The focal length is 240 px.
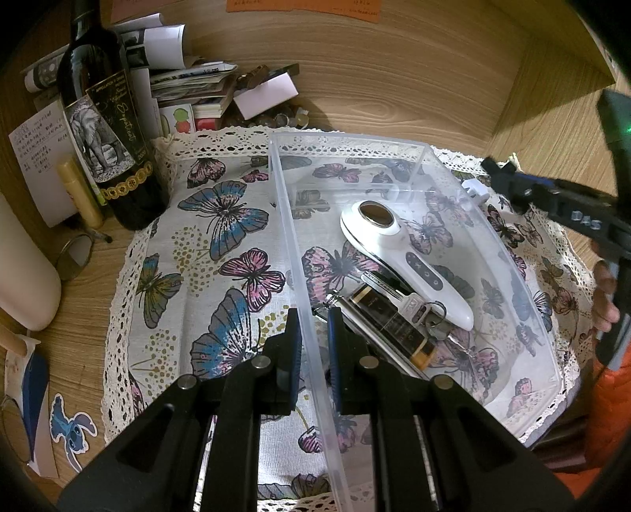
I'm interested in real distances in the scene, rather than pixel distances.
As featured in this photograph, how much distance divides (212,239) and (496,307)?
0.289 meters

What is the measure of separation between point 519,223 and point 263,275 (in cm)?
39.7

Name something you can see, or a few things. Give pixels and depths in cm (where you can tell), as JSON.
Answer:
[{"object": "clear plastic bin", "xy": [493, 252]}, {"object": "white cylinder", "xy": [24, 276]}, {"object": "lip balm stick", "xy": [79, 193]}, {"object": "gold cap", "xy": [391, 319], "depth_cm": 16.6}, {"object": "wine bottle", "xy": [107, 130]}]

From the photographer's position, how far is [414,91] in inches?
12.33

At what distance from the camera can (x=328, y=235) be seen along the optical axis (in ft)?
0.727

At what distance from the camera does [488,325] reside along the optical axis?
18.1 centimetres

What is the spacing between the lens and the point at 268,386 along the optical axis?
0.233 ft

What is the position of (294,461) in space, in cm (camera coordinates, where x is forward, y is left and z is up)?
(11.0, 1.3, -12.9)

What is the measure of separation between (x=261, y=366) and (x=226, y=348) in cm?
8.8

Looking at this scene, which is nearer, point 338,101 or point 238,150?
point 238,150

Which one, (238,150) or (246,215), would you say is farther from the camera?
(238,150)

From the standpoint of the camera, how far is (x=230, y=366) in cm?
14.2

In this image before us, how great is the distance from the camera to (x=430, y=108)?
1.110 feet

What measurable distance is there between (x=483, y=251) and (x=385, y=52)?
1.032 feet

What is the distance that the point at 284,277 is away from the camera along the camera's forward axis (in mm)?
190

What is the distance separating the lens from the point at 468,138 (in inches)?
15.35

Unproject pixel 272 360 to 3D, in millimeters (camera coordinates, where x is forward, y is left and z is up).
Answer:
(80, 15, -38)

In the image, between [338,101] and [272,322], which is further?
[338,101]
